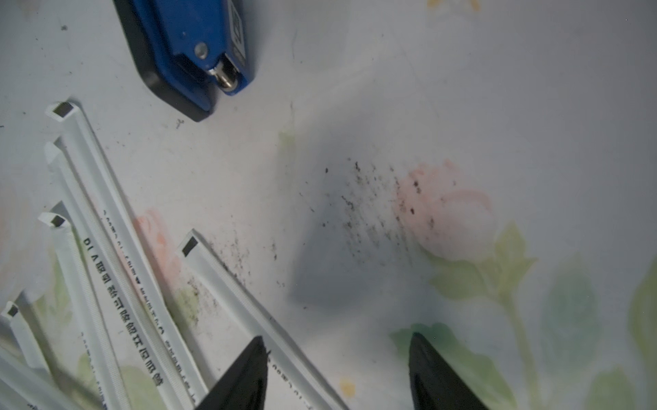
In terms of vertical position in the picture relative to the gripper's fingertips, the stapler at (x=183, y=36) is further up.
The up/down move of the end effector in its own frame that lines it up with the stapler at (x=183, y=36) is 10.6 centimetres up.
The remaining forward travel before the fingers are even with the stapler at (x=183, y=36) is 5.1 centimetres.
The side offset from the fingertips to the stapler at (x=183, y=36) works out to 6.1 centimetres left.
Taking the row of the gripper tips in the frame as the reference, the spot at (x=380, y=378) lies below it.
